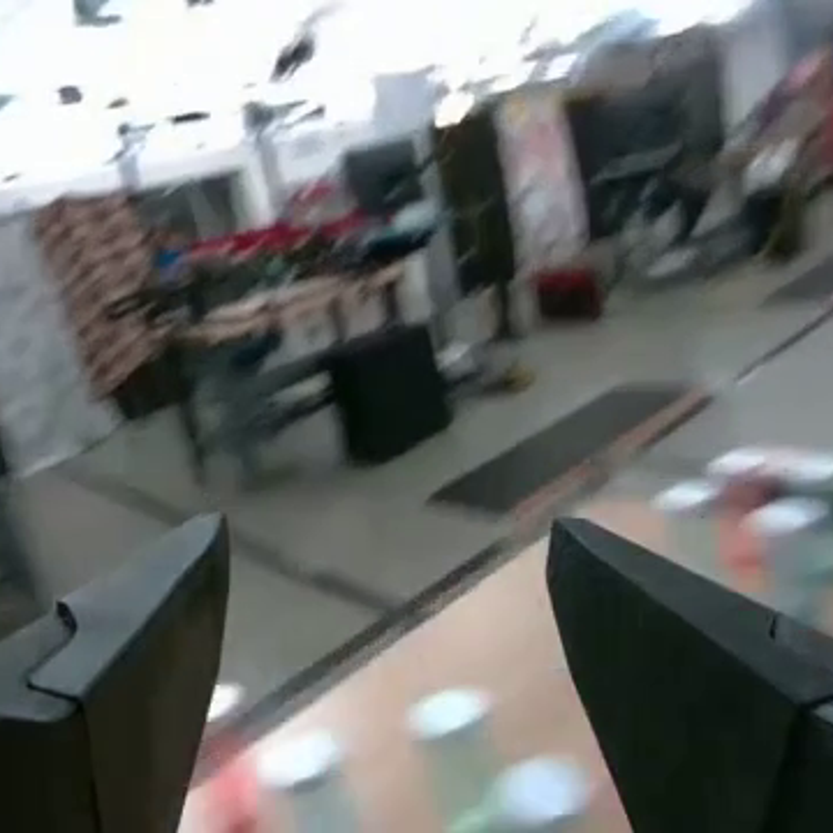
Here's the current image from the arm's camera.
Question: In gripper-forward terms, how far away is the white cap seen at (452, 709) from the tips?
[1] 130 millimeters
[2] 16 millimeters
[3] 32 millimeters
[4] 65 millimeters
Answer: [1] 130 millimeters

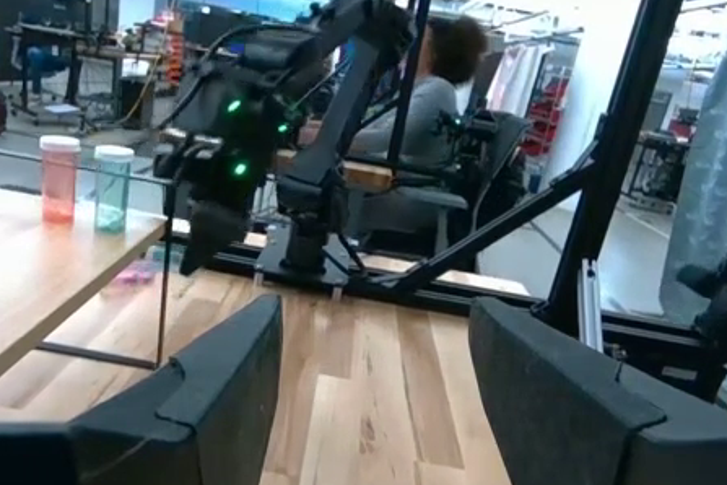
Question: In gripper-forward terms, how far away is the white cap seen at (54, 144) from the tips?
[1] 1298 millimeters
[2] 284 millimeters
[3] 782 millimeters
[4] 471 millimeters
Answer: [2] 284 millimeters

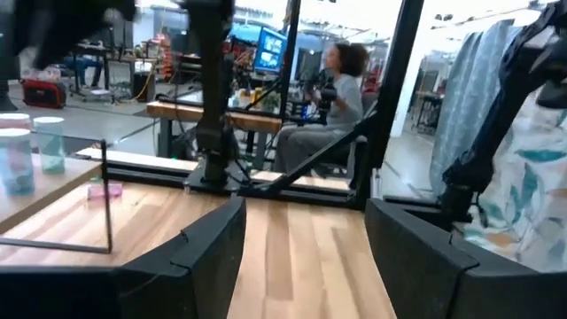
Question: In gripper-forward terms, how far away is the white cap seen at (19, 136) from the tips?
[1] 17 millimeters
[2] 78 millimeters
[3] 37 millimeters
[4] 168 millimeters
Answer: [4] 168 millimeters

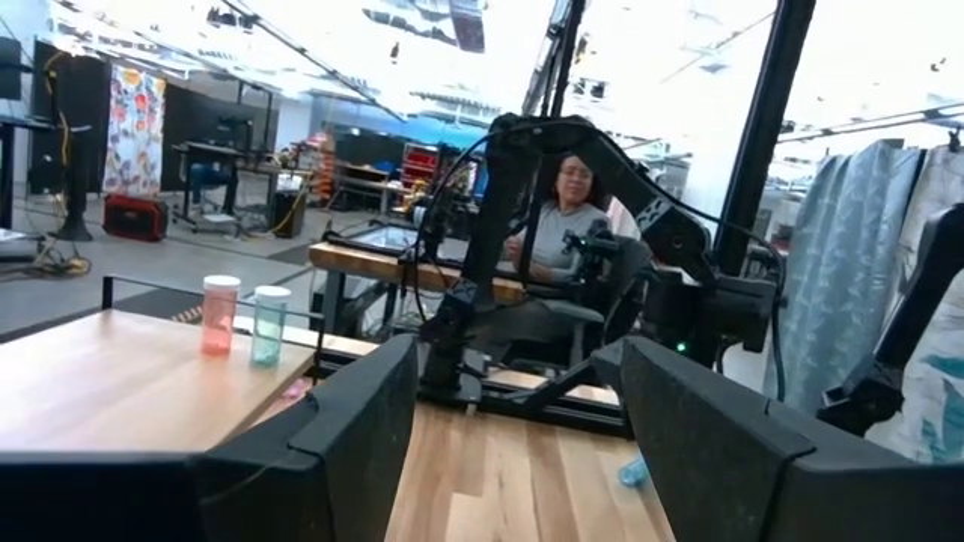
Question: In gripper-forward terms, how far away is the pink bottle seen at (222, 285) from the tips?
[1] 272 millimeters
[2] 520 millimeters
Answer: [1] 272 millimeters

